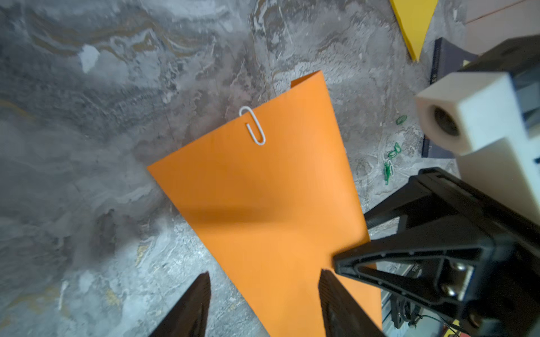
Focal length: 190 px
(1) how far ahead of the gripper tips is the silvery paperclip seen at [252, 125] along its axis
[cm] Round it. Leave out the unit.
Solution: 3
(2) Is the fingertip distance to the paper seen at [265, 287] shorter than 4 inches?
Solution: Yes.
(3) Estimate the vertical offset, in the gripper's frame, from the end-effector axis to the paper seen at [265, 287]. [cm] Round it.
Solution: down by 4
